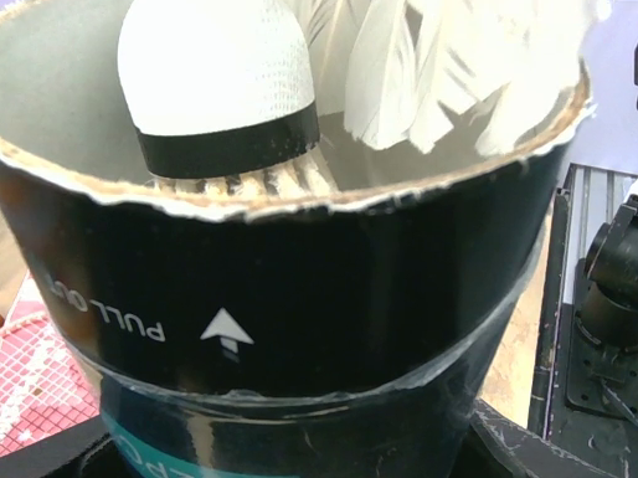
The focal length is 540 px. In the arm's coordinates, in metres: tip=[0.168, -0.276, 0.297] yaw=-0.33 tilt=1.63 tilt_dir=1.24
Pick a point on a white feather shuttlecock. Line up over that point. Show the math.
White feather shuttlecock: pixel (216, 73)
Where the gripper would land: (315, 387)
Error right in the image ~ -0.007 m
Error up in the image ~ -0.012 m, after correcting for the viewing angle (in raw pixels, the point is above the landing spot)
Image right, in the arm's axes = (cos(yaw), sin(yaw)) = (cos(-0.33), sin(-0.33)) = (0.946, -0.324)
Image up, in the arm's axes = (-sin(yaw), cos(yaw)) = (0.324, 0.946)
Move = error right * image right + error up * image up = -0.007 * (0.946, -0.324) + (-0.012) * (0.324, 0.946) = (-0.011, -0.009) m
Target = tip + move = (0.168, -0.276) + (-0.011, -0.009) = (0.157, -0.285) m
Distance to move = sqrt((-0.011)**2 + (-0.009)**2) = 0.014 m
Already lined up (within 0.02 m)? 0.014 < 0.02, so yes
